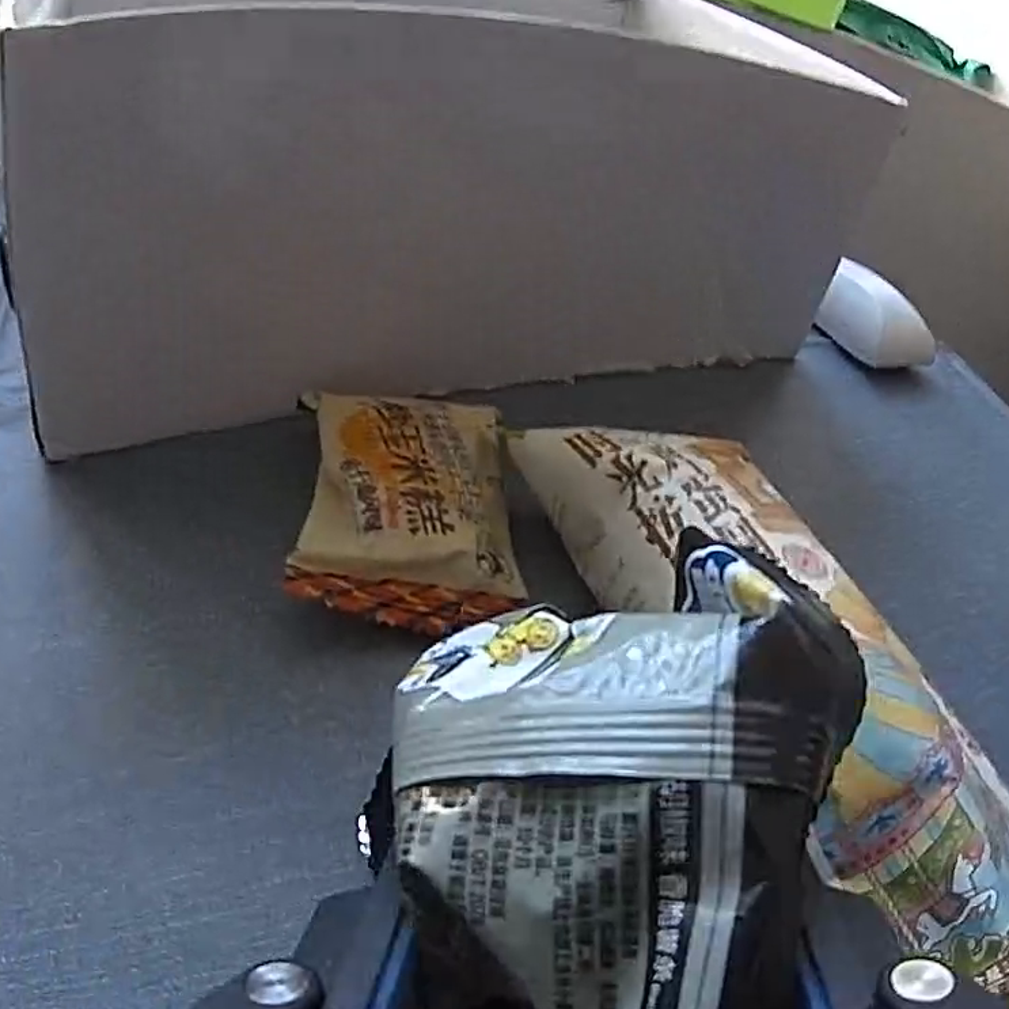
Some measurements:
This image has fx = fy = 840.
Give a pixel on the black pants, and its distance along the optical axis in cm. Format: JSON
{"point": null, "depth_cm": null}
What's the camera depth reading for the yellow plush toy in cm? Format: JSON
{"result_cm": null}
long cream illustrated bag visible? Format: JSON
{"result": true}
So how far away from us is the grey table at pixel (72, 687) in this picture in cm? Format: JSON
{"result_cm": 15.2}
Where in the image do you see the open white box, and how far from the camera (in cm)? Format: JSON
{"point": [412, 212], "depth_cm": 19.6}
Locate the small tan snack and estimate the distance from the camera (cm). Format: JSON
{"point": [405, 511], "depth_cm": 18.9}
